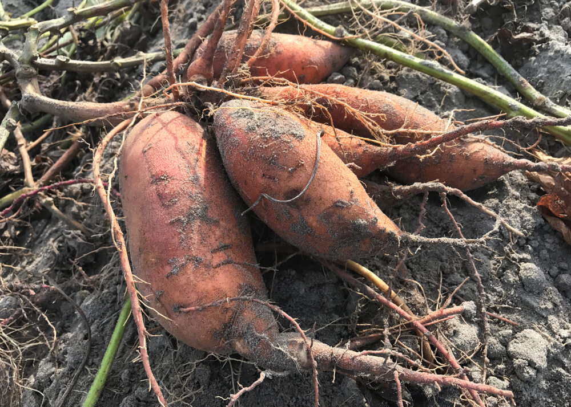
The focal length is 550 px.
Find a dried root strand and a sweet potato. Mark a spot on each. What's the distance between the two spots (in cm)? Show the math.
Dried root strand: at (125, 260), depth ≈ 31.1 cm
Sweet potato: at (403, 115), depth ≈ 37.0 cm
Offset across the image ≈ 19.2 cm
Depth offset = 37.0 − 31.1 = 5.9 cm
Straight-line distance = √(offset across the image² + depth offset²) = √(19.2² + 5.9²) = 20.1 cm
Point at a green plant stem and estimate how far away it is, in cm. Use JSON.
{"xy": [99, 65], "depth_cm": 42.6}
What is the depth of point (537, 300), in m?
0.356
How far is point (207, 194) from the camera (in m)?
0.334
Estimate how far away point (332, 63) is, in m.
0.418
